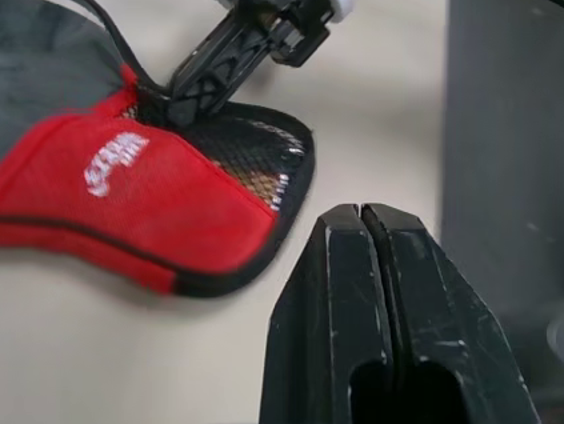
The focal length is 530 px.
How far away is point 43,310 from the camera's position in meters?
0.212

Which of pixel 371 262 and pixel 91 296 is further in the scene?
pixel 91 296

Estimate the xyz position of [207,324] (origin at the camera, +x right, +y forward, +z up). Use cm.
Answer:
(-3.0, 21.9, -4.6)

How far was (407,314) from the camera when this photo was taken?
0.065m

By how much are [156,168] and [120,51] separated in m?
0.096

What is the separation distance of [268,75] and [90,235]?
0.153 m

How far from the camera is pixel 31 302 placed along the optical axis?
8.41 inches

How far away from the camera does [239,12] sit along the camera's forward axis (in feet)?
0.856

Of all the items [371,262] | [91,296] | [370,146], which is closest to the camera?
[371,262]

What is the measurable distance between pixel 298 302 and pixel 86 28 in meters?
0.290

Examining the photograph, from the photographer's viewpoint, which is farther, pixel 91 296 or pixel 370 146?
pixel 370 146

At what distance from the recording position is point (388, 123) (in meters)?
0.314

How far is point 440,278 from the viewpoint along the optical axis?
0.070 m

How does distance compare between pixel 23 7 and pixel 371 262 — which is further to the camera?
pixel 23 7

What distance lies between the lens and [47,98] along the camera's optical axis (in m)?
0.271

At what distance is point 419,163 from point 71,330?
0.196 meters

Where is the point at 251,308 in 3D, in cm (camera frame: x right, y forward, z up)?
(-1.3, 22.7, -4.1)

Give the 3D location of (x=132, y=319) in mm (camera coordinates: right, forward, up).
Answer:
(-59, 216, -42)

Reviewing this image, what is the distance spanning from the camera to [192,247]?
228mm

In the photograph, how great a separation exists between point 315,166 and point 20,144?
0.141 meters

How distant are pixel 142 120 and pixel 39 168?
2.30 inches

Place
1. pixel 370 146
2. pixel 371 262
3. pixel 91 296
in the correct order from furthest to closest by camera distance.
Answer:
1. pixel 370 146
2. pixel 91 296
3. pixel 371 262

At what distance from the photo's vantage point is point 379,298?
6.7 cm
